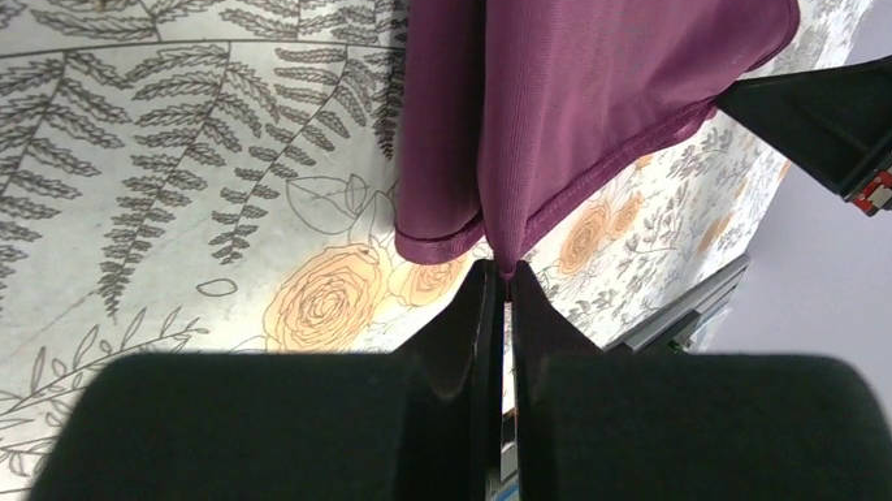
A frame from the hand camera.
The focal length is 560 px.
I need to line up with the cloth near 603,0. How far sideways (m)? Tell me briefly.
Looks like 0.031 m to the right.
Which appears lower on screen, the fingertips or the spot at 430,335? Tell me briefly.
In the camera image, the spot at 430,335 appears lower than the fingertips.
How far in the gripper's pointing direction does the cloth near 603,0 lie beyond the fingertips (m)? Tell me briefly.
About 0.080 m along the axis.
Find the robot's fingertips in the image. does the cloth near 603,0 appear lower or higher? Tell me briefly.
In the image, the cloth near 603,0 appears higher than the robot's fingertips.
